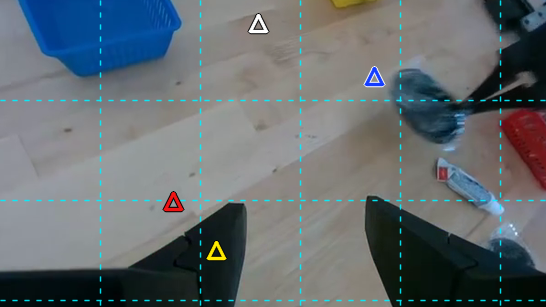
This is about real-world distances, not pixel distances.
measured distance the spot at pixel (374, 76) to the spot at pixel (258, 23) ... 17.1 centimetres
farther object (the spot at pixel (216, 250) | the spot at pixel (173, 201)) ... The spot at pixel (173, 201)
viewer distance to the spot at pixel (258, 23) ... 37.4 centimetres
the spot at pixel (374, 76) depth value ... 40.3 centimetres
